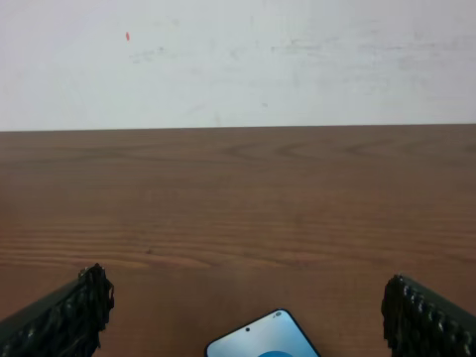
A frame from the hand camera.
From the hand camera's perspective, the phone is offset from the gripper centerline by 5.8 inches down.
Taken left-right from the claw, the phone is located 0.8 inches to the right.
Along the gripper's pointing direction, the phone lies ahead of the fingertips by 3.8 inches.
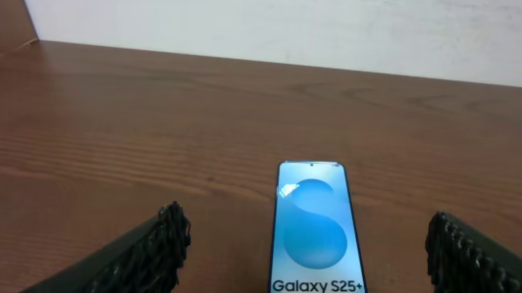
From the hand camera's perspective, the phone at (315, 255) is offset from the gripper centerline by 5.8 inches down.
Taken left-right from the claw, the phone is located 0.3 inches to the right.
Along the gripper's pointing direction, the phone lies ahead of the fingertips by 4.5 inches.
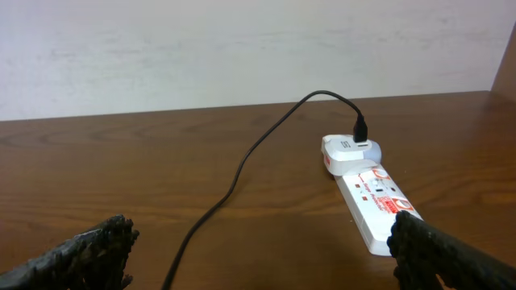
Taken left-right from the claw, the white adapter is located 5.4 inches to the right.
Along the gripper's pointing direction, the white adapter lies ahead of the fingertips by 6.9 inches.
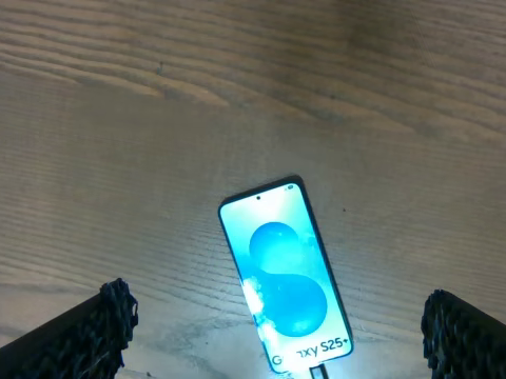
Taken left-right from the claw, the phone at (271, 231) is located 0.2 inches to the left.
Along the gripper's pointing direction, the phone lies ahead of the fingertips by 6.9 inches.
